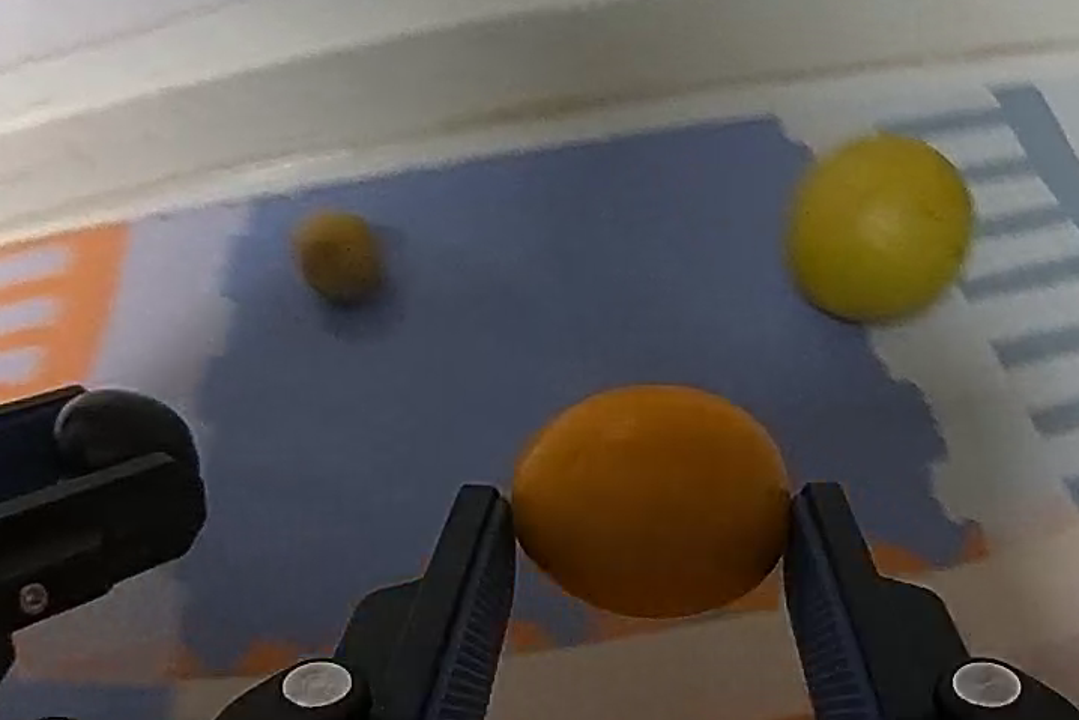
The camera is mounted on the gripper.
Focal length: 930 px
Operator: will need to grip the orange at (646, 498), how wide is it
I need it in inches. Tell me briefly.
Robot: The orange at (646, 498): about 1.4 inches.
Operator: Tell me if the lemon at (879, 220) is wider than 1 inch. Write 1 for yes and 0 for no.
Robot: 1
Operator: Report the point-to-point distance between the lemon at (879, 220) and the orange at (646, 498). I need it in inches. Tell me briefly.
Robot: Looks like 5.2 inches.
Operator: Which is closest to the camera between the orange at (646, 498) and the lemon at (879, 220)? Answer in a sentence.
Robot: The orange is closer to the camera.
